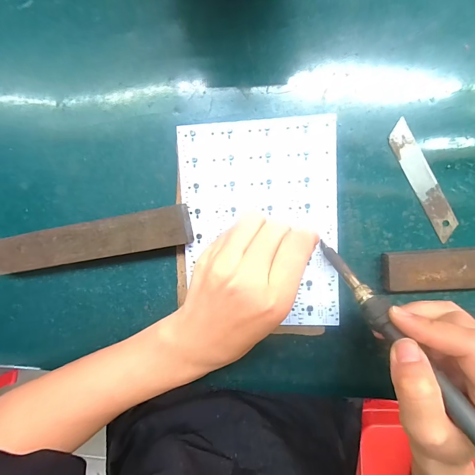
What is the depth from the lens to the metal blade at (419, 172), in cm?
24.4
